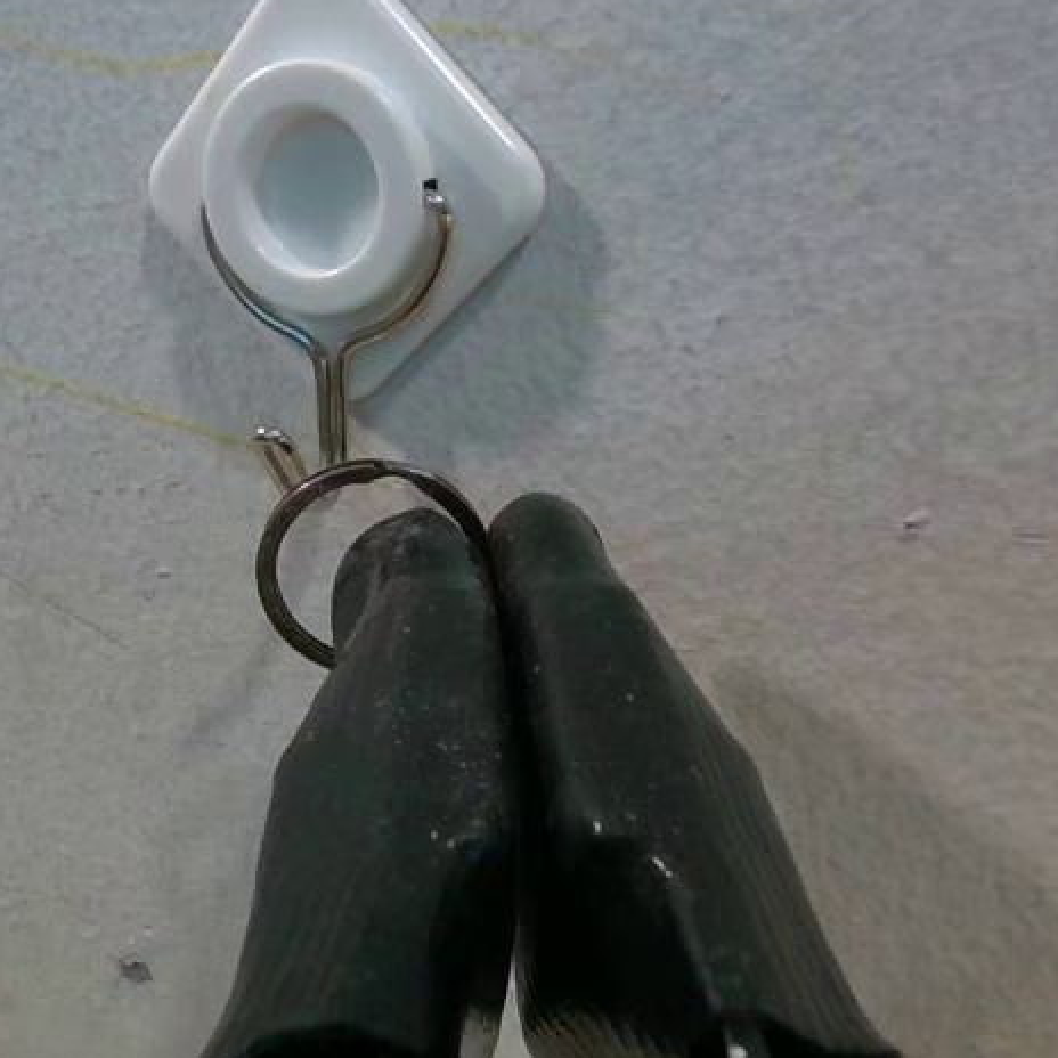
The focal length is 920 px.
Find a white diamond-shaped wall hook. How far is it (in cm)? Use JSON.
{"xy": [334, 108], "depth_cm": 10.2}
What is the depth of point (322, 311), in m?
0.112
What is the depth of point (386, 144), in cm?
10.2
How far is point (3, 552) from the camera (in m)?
0.158
